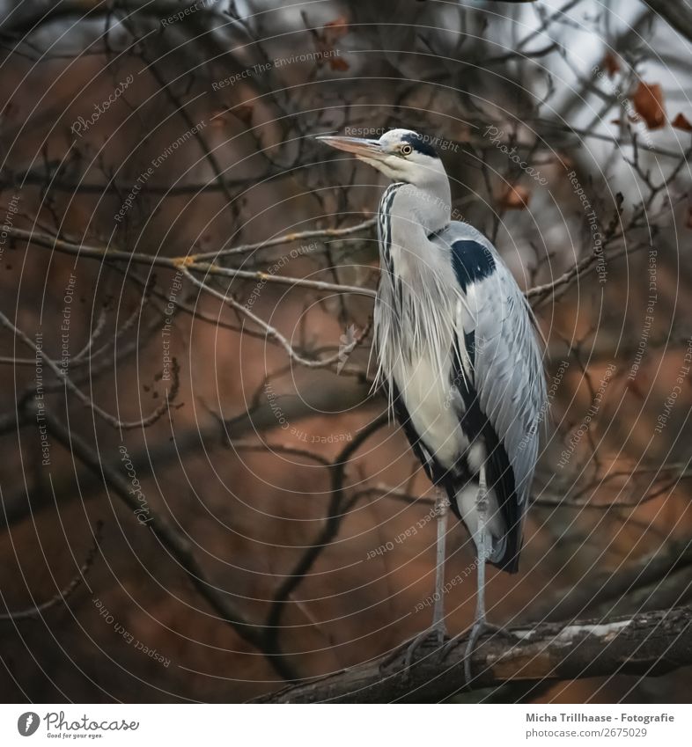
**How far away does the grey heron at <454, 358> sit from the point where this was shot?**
84 in or so.

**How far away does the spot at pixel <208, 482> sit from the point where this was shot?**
84 in or so.

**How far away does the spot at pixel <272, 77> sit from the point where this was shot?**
84 in or so.

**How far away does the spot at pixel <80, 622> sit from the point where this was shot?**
84 in or so.

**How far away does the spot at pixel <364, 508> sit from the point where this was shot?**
85 in or so.

